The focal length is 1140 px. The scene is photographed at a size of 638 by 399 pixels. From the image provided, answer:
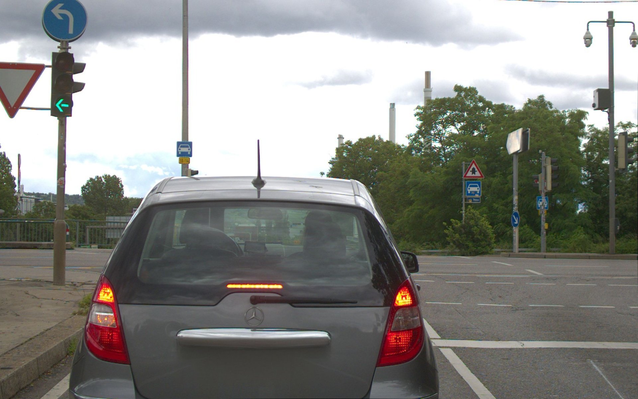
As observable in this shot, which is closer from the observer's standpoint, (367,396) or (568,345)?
(367,396)

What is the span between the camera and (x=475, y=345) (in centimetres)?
1131

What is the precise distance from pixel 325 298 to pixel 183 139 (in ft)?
127

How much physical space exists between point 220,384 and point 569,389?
14.8 feet

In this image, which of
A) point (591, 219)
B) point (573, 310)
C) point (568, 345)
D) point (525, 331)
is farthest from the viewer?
point (591, 219)

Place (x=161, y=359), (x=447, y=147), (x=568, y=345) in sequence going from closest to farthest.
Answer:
(x=161, y=359) < (x=568, y=345) < (x=447, y=147)

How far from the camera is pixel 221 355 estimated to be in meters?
5.05

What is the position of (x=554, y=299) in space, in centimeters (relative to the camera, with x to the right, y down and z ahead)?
(353, 153, 1694)

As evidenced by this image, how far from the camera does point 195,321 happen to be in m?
5.05

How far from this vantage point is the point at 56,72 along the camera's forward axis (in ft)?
57.4

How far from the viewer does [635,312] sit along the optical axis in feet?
49.9

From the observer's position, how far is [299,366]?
16.7ft

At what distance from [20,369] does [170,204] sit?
11.5 feet

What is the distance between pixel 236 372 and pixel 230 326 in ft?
0.67

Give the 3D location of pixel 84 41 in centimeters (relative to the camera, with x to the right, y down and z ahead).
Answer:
(-314, -208, 1543)

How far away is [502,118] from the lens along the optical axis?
73029mm

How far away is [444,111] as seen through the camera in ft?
241

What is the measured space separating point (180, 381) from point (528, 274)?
57.8 ft

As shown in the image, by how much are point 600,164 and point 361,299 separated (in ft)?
166

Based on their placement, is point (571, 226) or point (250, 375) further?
point (571, 226)

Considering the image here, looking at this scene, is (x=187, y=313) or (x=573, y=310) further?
(x=573, y=310)

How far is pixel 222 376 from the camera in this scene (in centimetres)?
510

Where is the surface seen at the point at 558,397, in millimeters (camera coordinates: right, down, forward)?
(1812, 1504, 8531)
